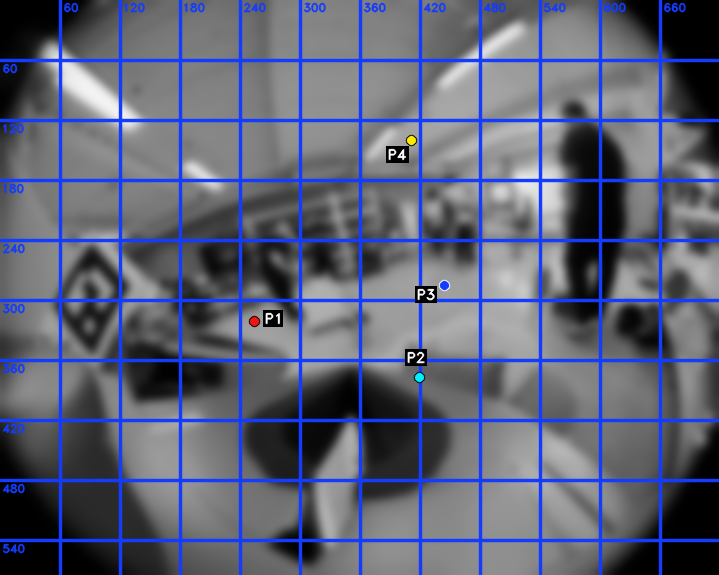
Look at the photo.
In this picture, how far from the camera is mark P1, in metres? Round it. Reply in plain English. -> The z-distance from the camera to mark P1 is 2.6 meters.
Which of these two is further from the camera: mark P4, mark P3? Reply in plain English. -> Of mark P4 and mark P3, the one sitting further away is mark P4.
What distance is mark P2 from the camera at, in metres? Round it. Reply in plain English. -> Seen from the camera, mark P2 lies at a depth of 0.5 meters.
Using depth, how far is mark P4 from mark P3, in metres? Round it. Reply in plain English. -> The vector from mark P4 to mark P3 has a length of 3.4 meters.
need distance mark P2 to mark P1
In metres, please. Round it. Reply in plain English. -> A straight line from mark P2 to mark P1 would be 2.9 meters long.
